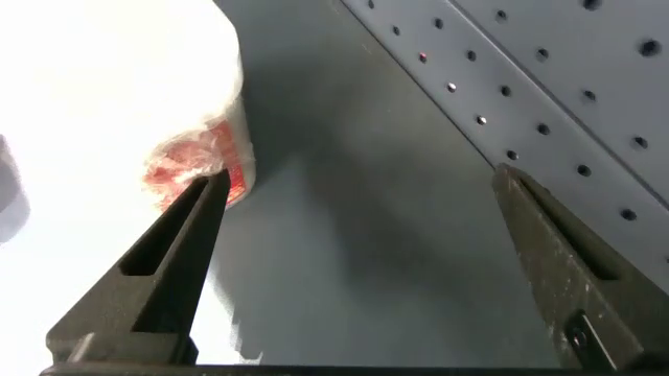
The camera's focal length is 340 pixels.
Relative to the camera, the spot at pixel (343,183) sits at a depth of 6.6 inches.
Along the camera's viewing axis, the spot at pixel (85,307) is 2.7 inches out.
The spot at pixel (291,168) lies at a distance from the spot at pixel (343,183) of about 1.1 inches.
The spot at pixel (250,76) and the spot at pixel (85,307) are 6.0 inches apart.
